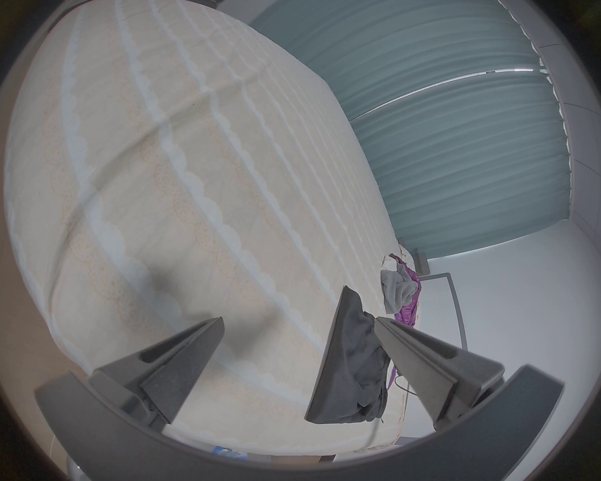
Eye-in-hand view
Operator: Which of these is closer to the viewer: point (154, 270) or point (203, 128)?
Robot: Point (154, 270)
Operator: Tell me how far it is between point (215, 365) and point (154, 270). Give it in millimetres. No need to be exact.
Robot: 84 mm
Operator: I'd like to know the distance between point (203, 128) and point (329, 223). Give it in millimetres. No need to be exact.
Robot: 241 mm
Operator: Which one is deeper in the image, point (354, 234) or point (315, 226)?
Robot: Point (354, 234)
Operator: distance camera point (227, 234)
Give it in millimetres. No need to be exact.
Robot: 141 mm
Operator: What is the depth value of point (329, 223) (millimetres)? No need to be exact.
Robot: 301 mm
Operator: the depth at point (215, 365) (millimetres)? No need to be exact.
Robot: 99 mm
